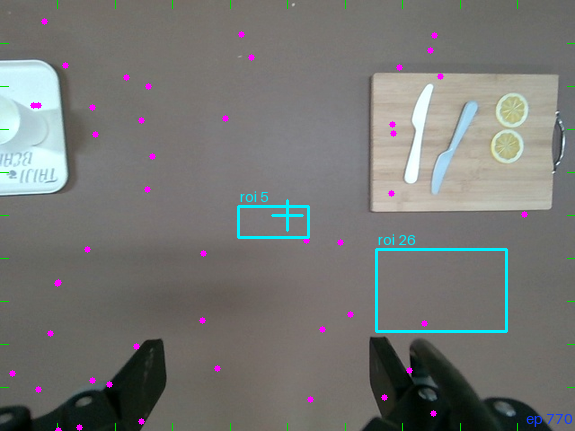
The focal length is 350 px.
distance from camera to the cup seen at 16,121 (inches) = 21
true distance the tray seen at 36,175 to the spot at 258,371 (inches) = 21
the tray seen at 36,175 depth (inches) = 23
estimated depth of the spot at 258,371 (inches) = 25
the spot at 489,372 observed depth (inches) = 26
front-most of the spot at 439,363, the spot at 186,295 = spot at 439,363
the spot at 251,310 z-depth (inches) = 25
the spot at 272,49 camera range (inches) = 24
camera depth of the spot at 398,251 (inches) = 25
